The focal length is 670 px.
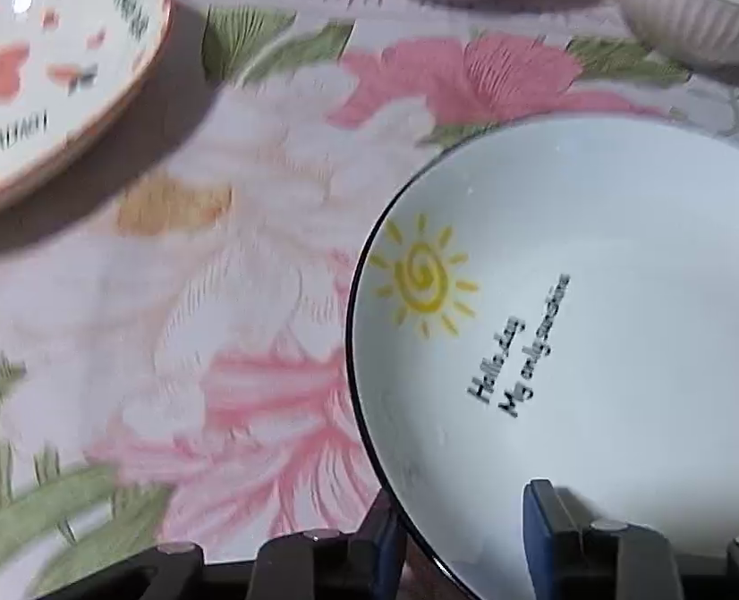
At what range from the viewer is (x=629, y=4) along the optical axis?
289mm

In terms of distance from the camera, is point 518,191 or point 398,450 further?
point 518,191

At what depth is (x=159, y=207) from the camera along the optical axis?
24.4 centimetres

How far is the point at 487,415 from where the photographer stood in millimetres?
175

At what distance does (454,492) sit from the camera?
158mm

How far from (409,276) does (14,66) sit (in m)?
0.252

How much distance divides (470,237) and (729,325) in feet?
0.290

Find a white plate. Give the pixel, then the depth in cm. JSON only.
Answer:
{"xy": [633, 350], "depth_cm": 18.9}

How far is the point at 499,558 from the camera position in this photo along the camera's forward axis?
14.8 cm

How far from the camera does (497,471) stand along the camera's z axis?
0.165m

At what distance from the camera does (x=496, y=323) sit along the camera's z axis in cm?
19.0

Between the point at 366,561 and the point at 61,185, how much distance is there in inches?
8.39

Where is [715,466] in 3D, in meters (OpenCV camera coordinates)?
(0.097, 0.046, 0.168)

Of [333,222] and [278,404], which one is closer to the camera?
[278,404]

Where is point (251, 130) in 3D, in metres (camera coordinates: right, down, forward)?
(-0.049, -0.069, 0.267)

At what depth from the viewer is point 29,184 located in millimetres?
220

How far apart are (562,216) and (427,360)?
6.9 cm

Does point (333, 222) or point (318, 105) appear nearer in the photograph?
point (333, 222)
